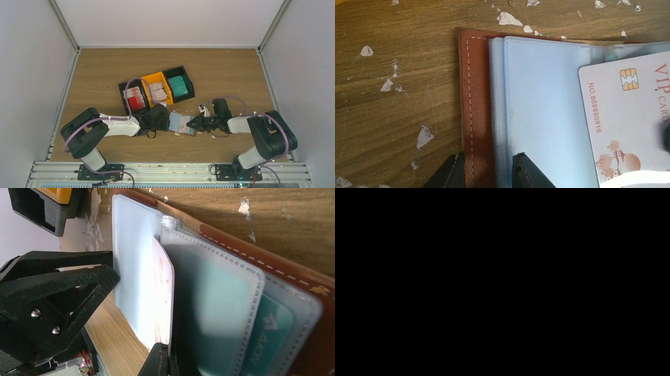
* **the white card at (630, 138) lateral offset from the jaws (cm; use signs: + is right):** 7.6
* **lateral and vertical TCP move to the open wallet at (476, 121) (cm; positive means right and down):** -0.5, -1.6
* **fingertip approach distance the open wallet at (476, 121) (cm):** 1.3
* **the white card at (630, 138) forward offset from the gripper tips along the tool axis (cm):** 2.3
